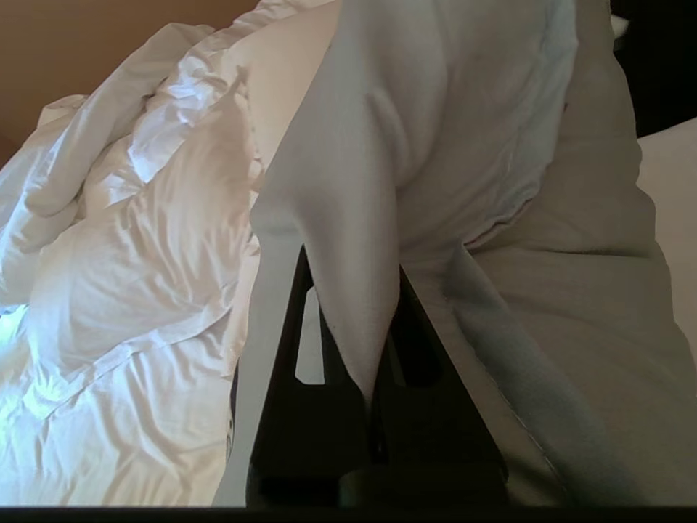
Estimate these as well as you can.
how much further back is the spot at column 75, row 146 compared to the spot at column 250, row 87
32.6 cm

Tell which is farther away: the spot at column 24, row 44 or the spot at column 29, row 258.
the spot at column 24, row 44

How do the spot at column 318, row 27 and the spot at column 250, row 24 compare, which is closer to the camera?
the spot at column 318, row 27

How far away does the spot at column 3, row 290 sit from the point where this was shot?
116.6 cm

